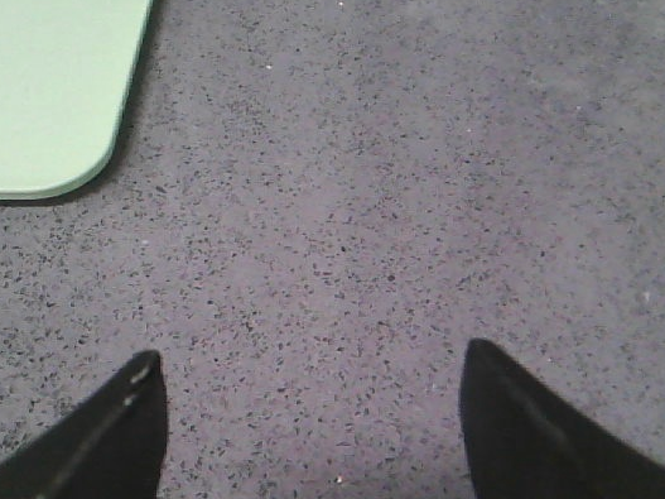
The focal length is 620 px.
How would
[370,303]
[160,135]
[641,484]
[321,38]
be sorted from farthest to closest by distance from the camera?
[321,38] > [160,135] > [370,303] > [641,484]

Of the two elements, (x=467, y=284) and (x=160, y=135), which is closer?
(x=467, y=284)

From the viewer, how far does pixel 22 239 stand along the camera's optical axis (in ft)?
0.959

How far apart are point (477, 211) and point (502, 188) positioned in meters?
0.022

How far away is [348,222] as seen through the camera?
30.5 centimetres

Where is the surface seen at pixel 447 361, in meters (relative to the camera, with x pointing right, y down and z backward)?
(0.048, 0.046, -0.263)

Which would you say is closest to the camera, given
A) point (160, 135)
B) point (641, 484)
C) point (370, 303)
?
point (641, 484)

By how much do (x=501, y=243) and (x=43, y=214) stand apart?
223 mm

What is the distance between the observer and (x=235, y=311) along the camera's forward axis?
0.896ft

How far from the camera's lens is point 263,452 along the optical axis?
23.8cm

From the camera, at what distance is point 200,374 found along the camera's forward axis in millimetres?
256

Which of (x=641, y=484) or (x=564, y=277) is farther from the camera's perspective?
(x=564, y=277)

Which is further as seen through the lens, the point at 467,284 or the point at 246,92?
the point at 246,92

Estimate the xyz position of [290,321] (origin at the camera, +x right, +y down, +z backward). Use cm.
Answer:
(-1.8, 3.1, -27.1)

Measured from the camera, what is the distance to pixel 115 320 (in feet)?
0.881

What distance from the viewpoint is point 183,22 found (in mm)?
399

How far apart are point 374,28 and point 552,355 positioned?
0.239 meters

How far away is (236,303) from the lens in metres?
0.275

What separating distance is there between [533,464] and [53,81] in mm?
355

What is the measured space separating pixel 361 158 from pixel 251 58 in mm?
107

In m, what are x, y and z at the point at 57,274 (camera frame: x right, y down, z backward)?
(-0.125, 0.011, -0.281)

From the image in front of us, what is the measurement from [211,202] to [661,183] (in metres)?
0.229

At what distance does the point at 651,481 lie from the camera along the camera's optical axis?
0.239ft
